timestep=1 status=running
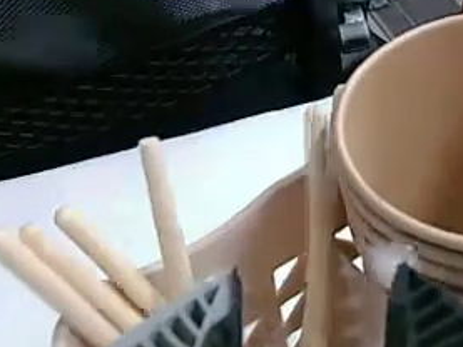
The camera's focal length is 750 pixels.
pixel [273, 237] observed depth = 0.22 m
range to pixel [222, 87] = 0.73 m
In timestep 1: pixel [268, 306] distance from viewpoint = 0.22 m
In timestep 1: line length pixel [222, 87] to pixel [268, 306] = 0.53 m
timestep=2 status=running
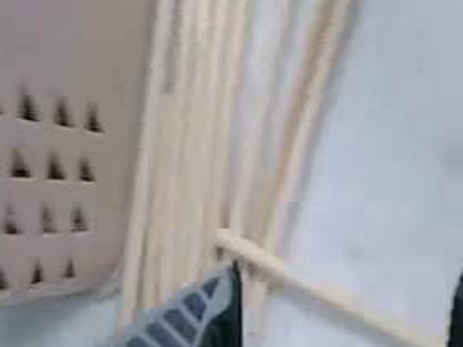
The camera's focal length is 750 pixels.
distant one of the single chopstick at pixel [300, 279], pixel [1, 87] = The single chopstick at pixel [300, 279]
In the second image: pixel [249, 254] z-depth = 0.25 m
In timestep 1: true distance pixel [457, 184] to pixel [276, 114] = 0.25 m
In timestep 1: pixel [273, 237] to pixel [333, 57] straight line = 0.52 m
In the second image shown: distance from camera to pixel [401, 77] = 0.24 m
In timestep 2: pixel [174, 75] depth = 0.27 m
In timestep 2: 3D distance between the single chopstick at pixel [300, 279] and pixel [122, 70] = 0.09 m
